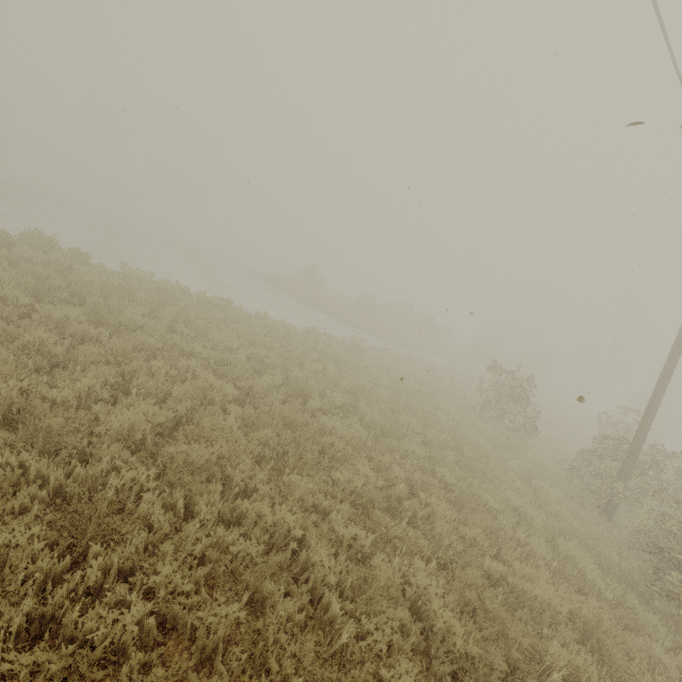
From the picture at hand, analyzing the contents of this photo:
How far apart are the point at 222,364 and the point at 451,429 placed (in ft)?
25.5

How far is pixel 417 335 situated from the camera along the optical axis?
3362cm

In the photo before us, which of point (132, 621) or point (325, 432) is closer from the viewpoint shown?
point (132, 621)

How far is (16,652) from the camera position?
2607 millimetres

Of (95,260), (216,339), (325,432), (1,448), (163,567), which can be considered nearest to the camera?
(163,567)

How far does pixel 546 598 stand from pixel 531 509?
113 inches

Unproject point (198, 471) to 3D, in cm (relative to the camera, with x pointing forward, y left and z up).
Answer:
(466, 195, -179)

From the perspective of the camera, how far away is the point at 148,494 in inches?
170

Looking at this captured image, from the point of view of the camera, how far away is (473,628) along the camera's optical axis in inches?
164

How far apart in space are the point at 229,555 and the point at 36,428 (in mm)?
2964

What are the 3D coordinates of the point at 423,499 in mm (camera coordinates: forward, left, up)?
(6555, -1587, -3042)

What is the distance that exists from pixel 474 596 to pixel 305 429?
3888 mm

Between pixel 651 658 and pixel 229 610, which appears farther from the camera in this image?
pixel 651 658

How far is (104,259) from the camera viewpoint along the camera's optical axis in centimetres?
1510

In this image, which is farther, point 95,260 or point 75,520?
point 95,260

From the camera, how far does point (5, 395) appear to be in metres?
4.60

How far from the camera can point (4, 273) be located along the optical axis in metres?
8.39

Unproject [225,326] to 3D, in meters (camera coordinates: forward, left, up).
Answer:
(11.27, 3.82, 0.48)

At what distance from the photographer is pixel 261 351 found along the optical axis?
33.6ft

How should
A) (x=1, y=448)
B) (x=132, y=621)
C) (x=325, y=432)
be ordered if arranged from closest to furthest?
1. (x=132, y=621)
2. (x=1, y=448)
3. (x=325, y=432)

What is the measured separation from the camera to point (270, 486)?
5.34 metres
